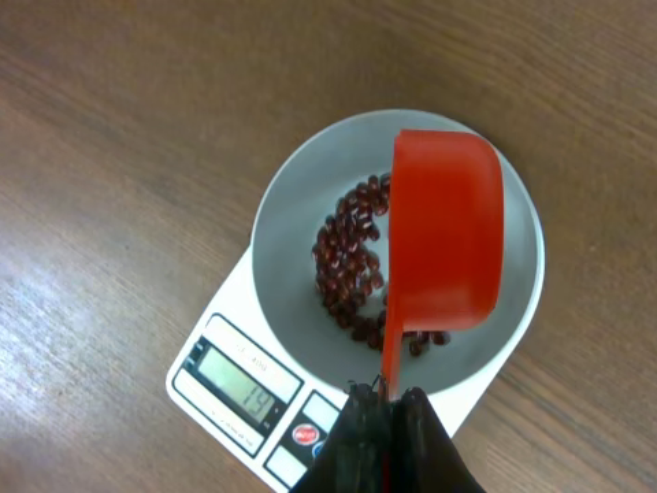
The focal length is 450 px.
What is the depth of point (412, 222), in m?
0.10
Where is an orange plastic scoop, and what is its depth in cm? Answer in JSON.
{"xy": [446, 180], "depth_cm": 10.1}
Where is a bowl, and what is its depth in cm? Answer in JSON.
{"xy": [346, 155], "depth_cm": 20.8}
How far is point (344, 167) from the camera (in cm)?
21.4
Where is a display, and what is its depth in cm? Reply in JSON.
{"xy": [252, 397], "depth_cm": 25.1}
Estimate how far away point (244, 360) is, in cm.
25.2
